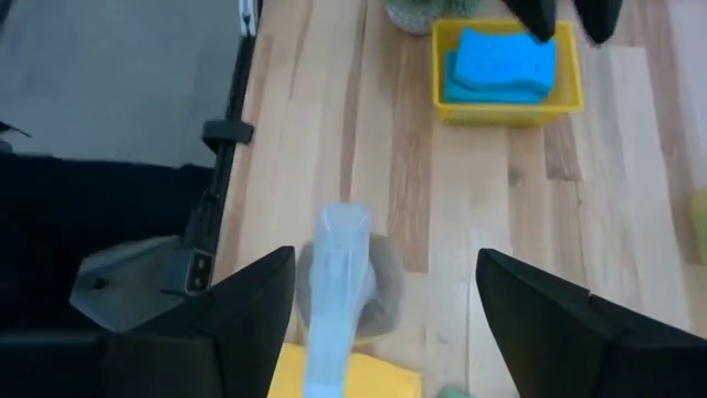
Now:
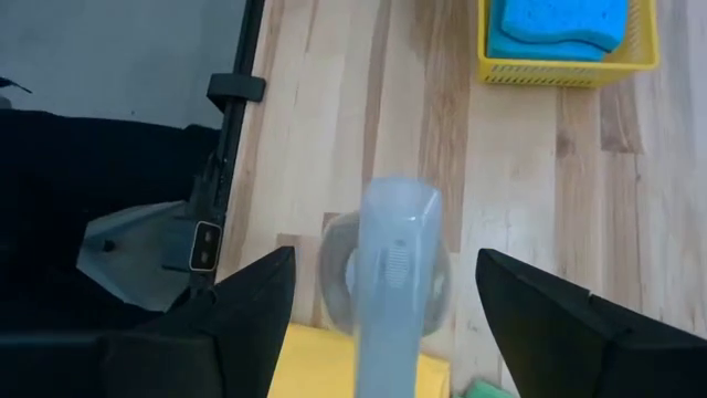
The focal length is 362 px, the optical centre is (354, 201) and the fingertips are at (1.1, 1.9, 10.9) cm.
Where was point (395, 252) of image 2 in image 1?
[335, 253]
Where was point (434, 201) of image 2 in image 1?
[368, 217]
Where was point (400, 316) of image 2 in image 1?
[338, 303]
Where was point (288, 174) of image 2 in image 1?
[274, 206]
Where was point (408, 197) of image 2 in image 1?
[348, 216]
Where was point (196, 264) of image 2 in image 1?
[190, 288]
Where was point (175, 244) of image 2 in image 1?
[172, 271]
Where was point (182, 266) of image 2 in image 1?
[179, 290]
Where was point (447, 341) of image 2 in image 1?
[419, 353]
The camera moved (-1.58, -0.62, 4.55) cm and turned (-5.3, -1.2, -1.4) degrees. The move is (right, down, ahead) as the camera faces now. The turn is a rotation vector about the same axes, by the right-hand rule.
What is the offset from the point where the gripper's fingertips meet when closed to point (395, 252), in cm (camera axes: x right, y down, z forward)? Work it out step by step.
Match in image 1: (335, 253)
Lens distortion: small
Corrected for the turn = (335, 253) rotated by (5.3, 1.2, 1.4) degrees = (342, 219)
Shift in x = 342 - 395 = -53 px
Pixels from centre = 342 - 354 = -12 px
Depth = (focal length * move right - pixels from centre * move ahead) / shift = (362 * (-1.58) - (-12) * 4.55) / (-53) = (-571.96 - (-54.6)) / (-53) = -517.36 / (-53) = 9.8 cm
Right of the camera = (x - centre x) * depth / focal length = (395 - 354) * 9.8 / 362 = 1.1 cm
Down from the camera = (y - centre y) * depth / focal length = (252 - 201) * 9.8 / 362 = 1.4 cm
From the fingertips = (right, down, depth) - fingertips = (1.1, 1.4, 9.8) - (1.1, 1.9, 10.9) = (0.0, -0.5, -1.1) cm
Would closing now pinch that exact spot? yes
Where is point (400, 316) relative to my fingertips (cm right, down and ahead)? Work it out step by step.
Match in image 1: (338, 303)
Lens distortion: small
Corrected for the turn = (338, 303) rotated by (5.3, 1.2, 1.4) degrees = (344, 267)
Shift in x = 344 - 400 = -56 px
Pixels from centre = 344 - 354 = -10 px
Depth = (focal length * move right - pixels from centre * move ahead) / shift = (362 * (-1.58) - (-10) * 4.55) / (-56) = (-571.96 - (-45.5)) / (-56) = -526.46 / (-56) = 9.4 cm
Right of the camera = (x - centre x) * depth / focal length = (400 - 354) * 9.4 / 362 = 1.2 cm
Down from the camera = (y - centre y) * depth / focal length = (316 - 201) * 9.4 / 362 = 3.0 cm
From the fingertips = (right, down, depth) - fingertips = (1.2, 3.0, 9.4) - (1.1, 1.9, 10.9) = (0.1, 1.1, -1.5) cm
Would closing now pinch that exact spot? yes
